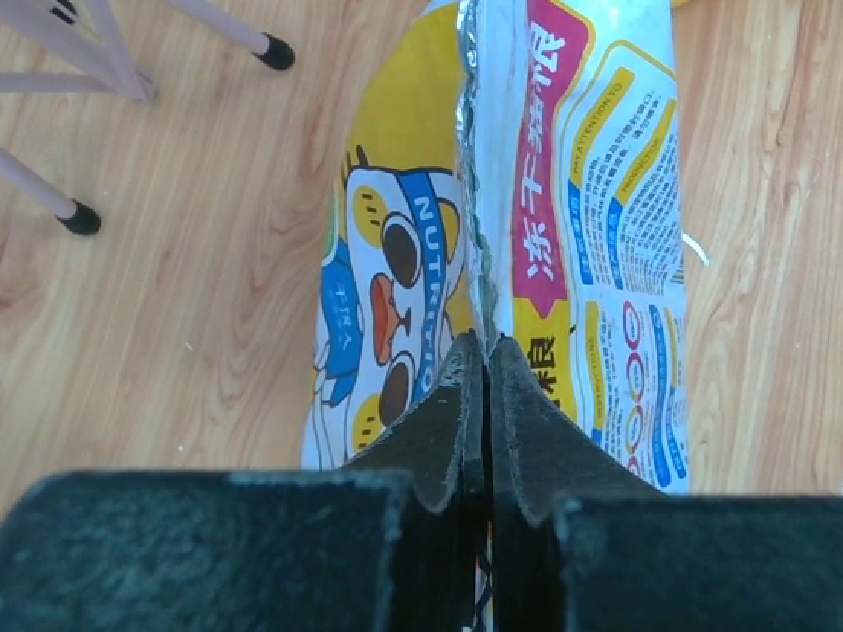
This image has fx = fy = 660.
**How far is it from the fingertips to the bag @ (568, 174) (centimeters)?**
8.0

